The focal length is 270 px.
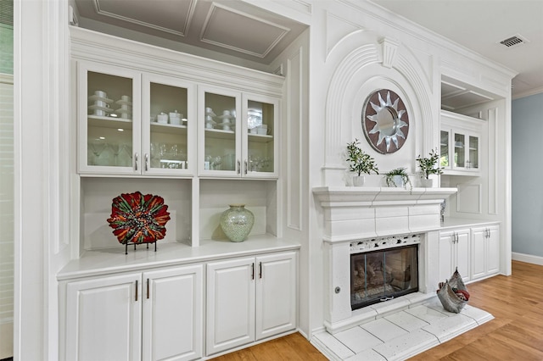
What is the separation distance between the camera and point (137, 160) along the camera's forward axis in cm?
211

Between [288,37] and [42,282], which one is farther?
[288,37]

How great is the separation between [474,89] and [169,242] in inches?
177

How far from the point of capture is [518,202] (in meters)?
4.84

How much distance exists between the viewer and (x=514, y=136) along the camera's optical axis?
194 inches

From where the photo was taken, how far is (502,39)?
10.5 feet

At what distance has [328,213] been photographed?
7.77 ft

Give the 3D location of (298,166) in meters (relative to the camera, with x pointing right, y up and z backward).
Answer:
(0.25, 0.13, -2.48)

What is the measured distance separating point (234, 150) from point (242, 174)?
0.79 ft

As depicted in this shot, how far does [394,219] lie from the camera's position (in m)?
2.72

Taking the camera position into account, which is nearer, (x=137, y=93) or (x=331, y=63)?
(x=137, y=93)

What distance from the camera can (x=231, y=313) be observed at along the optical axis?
7.09 feet

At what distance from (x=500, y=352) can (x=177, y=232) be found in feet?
9.63

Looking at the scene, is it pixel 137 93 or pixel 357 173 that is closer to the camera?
pixel 137 93

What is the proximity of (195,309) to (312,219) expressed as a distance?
1.19 metres

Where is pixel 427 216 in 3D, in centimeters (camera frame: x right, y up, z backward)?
(174, -40, -298)

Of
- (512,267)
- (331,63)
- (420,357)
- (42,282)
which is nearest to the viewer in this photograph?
(42,282)

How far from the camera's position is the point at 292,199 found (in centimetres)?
257

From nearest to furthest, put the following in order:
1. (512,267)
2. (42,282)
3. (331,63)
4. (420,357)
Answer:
(42,282) → (420,357) → (331,63) → (512,267)

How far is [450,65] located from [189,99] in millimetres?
3275

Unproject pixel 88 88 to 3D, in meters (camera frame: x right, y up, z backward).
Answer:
(-1.36, 0.69, -1.98)

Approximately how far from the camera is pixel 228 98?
2.48 meters

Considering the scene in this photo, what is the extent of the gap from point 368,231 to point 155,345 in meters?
1.99
